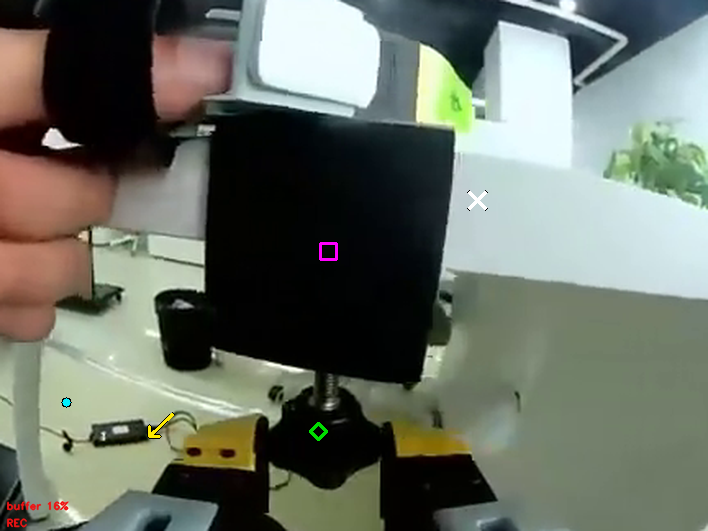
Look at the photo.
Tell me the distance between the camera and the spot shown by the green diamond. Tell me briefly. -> I'd estimate 93 mm.
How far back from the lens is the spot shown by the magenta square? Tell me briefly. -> Maybe 66 mm.
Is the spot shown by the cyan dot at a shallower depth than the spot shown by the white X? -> no
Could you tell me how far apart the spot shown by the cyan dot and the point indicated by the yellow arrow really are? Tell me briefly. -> Roughly 383 mm in a straight line.
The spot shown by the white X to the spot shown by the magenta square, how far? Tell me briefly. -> roughly 31 mm
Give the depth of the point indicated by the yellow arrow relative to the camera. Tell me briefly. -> It's roughly 842 mm from the lens.
